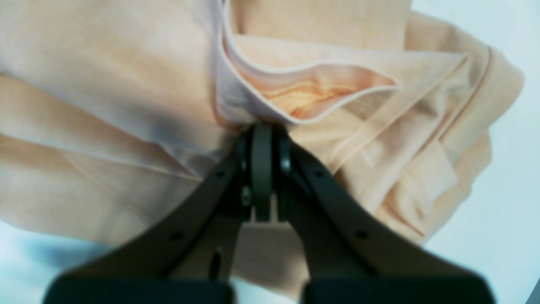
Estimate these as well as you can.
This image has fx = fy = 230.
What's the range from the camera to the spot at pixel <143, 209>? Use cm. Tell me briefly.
The depth of the spot at pixel <143, 209> is 12.9 centimetres.
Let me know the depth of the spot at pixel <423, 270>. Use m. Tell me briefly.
Seen from the camera, the spot at pixel <423, 270> lies at a depth of 0.048 metres.
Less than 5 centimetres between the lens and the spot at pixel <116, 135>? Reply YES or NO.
NO.
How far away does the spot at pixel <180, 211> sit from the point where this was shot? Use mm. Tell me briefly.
From the viewpoint of this photo, the spot at pixel <180, 211> is 66 millimetres away.
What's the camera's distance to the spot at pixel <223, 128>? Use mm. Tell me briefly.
Looking through the camera, the spot at pixel <223, 128> is about 113 millimetres away.
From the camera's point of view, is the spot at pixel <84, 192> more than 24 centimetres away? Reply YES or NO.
NO.
